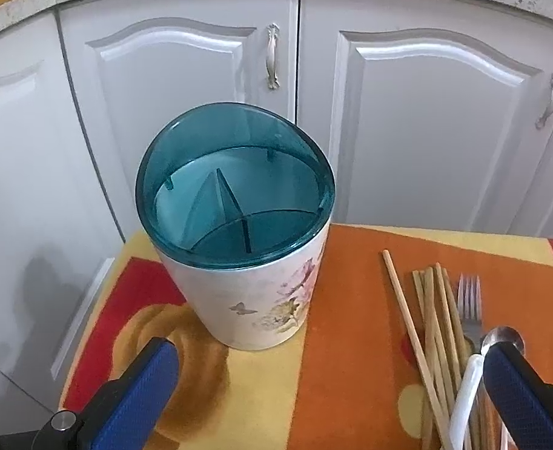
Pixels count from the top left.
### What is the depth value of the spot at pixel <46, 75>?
It's roughly 55.7 centimetres from the lens.

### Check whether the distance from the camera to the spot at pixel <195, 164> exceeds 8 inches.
yes

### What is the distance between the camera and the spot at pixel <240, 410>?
Estimated at 23.9 centimetres.

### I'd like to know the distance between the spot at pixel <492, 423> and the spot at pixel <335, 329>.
Approximately 14.4 centimetres.

